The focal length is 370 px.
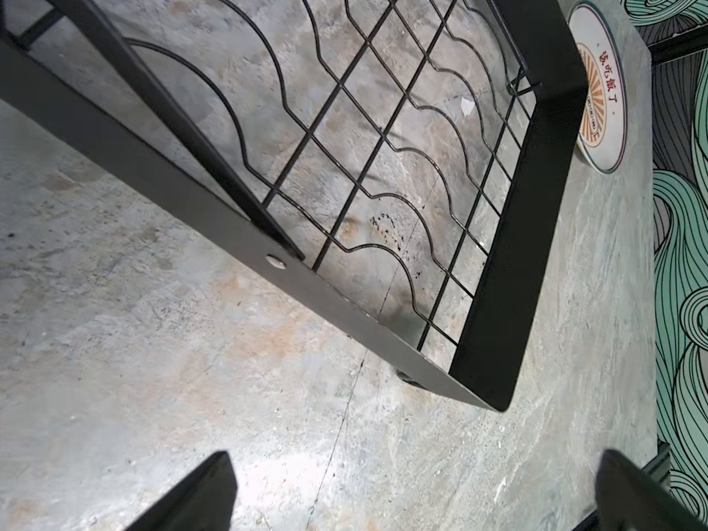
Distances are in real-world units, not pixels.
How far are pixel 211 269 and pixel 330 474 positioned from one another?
130 mm

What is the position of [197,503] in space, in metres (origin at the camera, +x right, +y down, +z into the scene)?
(-0.031, 0.045, 0.085)

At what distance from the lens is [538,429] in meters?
0.364

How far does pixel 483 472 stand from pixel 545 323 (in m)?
0.157

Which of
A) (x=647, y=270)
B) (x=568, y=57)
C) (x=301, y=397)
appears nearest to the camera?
(x=301, y=397)

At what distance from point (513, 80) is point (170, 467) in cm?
36.1

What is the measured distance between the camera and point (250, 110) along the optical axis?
0.198 metres

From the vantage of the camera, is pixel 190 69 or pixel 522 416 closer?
pixel 190 69

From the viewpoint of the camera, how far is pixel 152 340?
0.181 meters

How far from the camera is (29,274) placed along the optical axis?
6.29 inches

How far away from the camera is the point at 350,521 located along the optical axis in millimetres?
237

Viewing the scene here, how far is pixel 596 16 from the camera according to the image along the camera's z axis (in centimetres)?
43.2

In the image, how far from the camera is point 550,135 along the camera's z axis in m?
0.293

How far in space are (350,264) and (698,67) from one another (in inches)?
33.39

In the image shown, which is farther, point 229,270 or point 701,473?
point 701,473

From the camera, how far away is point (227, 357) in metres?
0.197

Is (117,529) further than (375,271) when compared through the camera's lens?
No

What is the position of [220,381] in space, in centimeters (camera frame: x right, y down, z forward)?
(-6.2, 5.2, 19.6)

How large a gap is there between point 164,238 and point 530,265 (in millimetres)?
213

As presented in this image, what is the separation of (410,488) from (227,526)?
20.0cm

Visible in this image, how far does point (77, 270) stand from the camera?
167 mm

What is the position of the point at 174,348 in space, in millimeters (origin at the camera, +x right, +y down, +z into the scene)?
(-78, 34, 185)

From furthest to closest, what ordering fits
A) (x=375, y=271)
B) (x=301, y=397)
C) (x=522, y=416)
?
(x=522, y=416) > (x=375, y=271) > (x=301, y=397)
